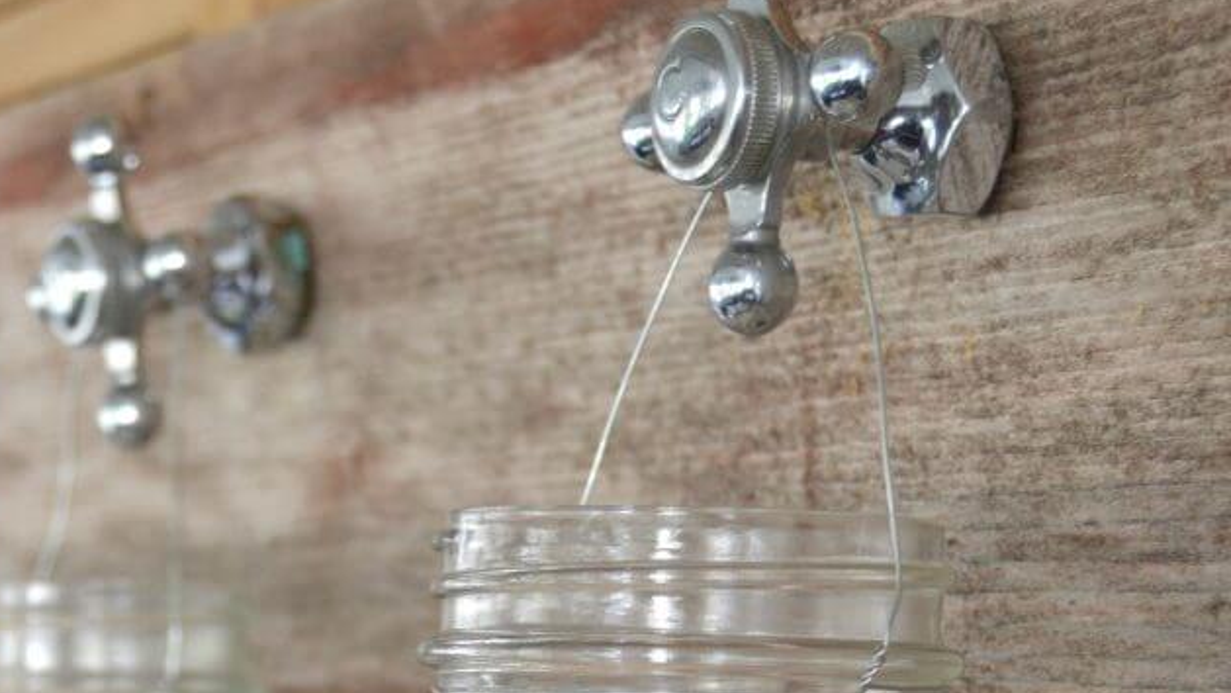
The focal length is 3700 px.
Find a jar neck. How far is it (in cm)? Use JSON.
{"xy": [689, 615], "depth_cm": 49.2}
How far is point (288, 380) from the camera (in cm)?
66.5
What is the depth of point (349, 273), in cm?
64.6
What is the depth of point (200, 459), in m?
0.692
